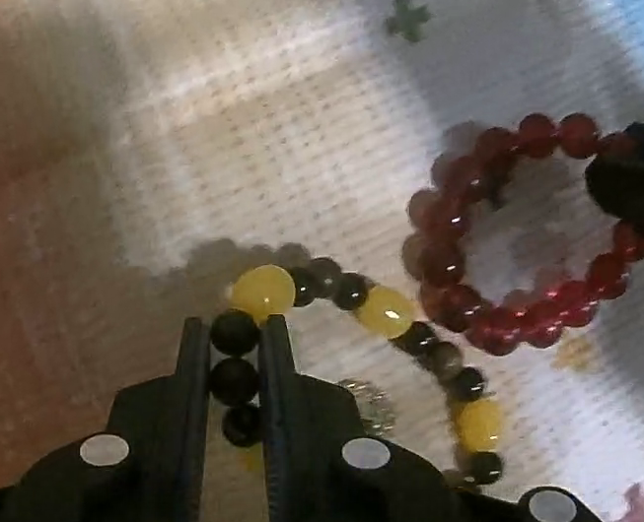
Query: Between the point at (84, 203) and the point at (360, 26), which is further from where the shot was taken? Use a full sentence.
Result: Of the two, the point at (360, 26) and the point at (84, 203), the farther is the point at (360, 26).
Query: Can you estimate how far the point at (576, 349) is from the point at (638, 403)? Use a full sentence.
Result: Measured point to point, the point at (638, 403) and the point at (576, 349) are 3.0 centimetres apart.
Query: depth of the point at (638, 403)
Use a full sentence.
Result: The distance between the lens and the point at (638, 403) is 16.7 centimetres.
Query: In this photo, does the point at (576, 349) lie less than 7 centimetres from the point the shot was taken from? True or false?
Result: False
